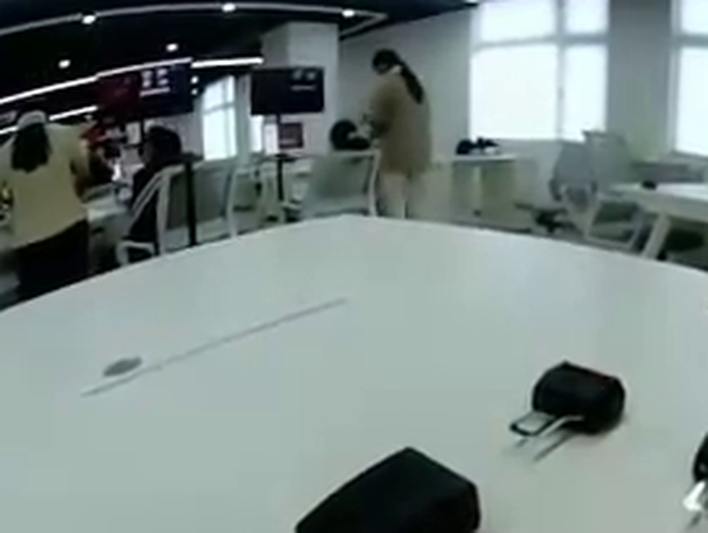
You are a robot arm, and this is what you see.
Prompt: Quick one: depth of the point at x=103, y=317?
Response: 0.691 m

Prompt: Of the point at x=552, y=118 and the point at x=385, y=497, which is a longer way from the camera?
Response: The point at x=552, y=118

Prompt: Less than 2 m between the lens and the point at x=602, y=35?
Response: No

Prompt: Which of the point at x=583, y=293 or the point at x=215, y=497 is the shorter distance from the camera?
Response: The point at x=215, y=497

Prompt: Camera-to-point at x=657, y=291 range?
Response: 0.590 m

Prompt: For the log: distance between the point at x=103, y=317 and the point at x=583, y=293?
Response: 0.607 m

